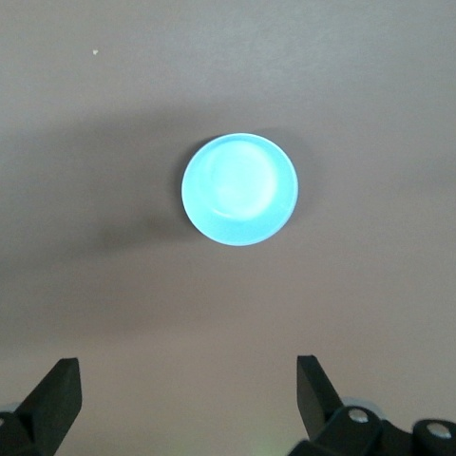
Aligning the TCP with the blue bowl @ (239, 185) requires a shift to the right.
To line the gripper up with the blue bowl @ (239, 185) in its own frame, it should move 4.3 cm right and 7.9 cm up.
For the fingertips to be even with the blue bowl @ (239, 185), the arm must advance 26.0 cm.
